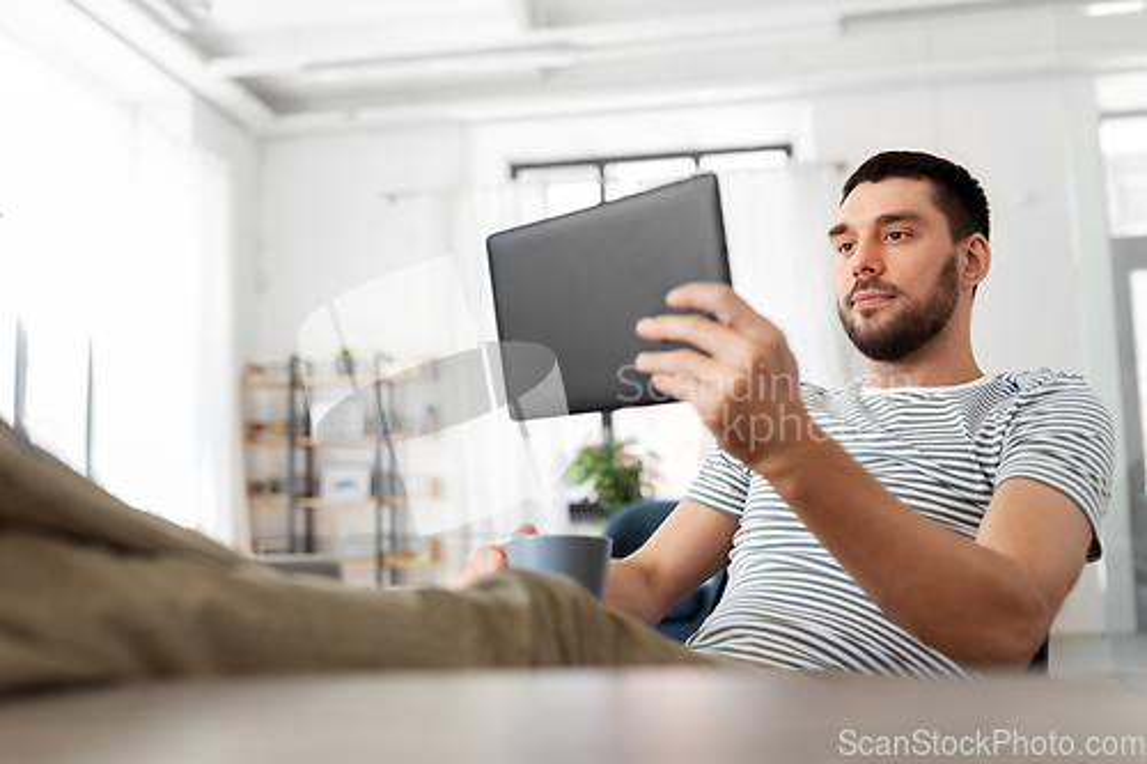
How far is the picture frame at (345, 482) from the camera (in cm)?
500.8
